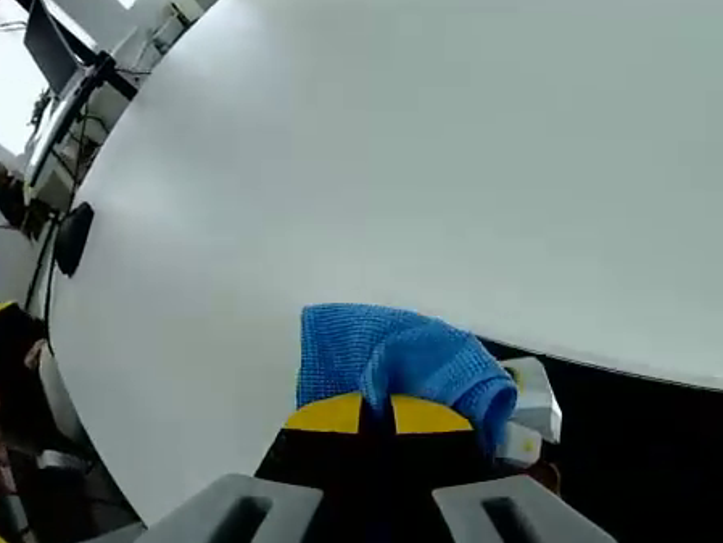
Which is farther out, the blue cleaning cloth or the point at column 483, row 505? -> blue cleaning cloth
